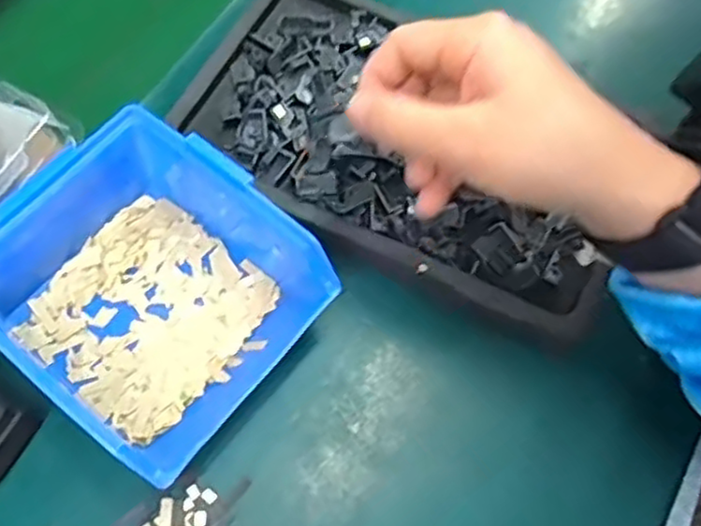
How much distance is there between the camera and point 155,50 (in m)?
0.705

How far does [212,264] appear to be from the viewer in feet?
1.186

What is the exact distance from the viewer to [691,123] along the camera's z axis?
277 millimetres

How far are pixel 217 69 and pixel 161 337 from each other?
162 millimetres

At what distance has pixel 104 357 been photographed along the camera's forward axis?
13.20 inches

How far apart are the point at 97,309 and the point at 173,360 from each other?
0.163 feet

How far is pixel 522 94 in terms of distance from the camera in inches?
10.32

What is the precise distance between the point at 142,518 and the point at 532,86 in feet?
0.813

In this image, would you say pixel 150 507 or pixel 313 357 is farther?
pixel 313 357

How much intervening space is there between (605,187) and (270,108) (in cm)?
19.1

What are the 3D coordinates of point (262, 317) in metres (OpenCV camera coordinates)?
(-0.045, 0.028, 0.349)

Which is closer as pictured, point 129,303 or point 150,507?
point 150,507

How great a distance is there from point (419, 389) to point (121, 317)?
0.155 m

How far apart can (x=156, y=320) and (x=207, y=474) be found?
0.260 ft

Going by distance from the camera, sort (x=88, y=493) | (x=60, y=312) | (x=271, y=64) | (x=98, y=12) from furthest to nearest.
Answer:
(x=98, y=12), (x=271, y=64), (x=60, y=312), (x=88, y=493)

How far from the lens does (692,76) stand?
0.277 metres

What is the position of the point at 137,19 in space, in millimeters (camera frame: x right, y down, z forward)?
(-216, -247, 690)

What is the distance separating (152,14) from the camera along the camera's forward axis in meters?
0.686

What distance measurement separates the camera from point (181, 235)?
1.200ft

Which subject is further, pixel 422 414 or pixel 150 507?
pixel 422 414

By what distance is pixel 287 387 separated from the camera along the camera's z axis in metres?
0.342

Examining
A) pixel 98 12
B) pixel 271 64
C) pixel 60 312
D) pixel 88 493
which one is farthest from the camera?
pixel 98 12

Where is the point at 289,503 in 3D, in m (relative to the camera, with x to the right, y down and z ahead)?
(-0.028, 0.112, 0.322)
